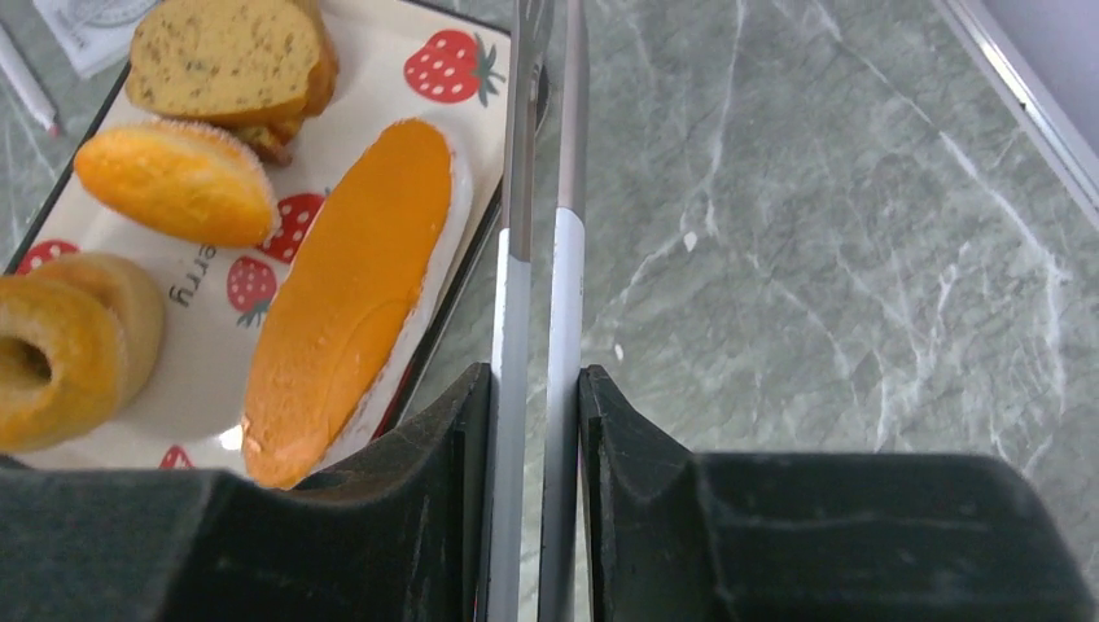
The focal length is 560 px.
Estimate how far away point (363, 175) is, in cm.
29.4
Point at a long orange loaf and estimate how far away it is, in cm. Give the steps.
Location: (349, 292)
Edge pixels: (290, 276), (400, 331)
Size in the image = √((400 − 290)² + (331 − 276)²) = 123 px
Real size ≈ 6.5 cm
Distance = focal length × real size ÷ size in the image = 560 × 6.5 ÷ 123 = 29.6 cm
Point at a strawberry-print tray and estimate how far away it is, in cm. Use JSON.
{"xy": [402, 39], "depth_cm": 35.4}
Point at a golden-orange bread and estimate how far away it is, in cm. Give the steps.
Location: (170, 171)
Edge pixels: (78, 150), (275, 204)
Size in the image = √((275 − 78)² + (204 − 150)²) = 204 px
Real size ≈ 11.0 cm
Distance = focal length × real size ÷ size in the image = 560 × 11.0 ÷ 204 = 30.2 cm
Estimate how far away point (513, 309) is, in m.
0.155
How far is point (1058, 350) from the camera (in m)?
0.291
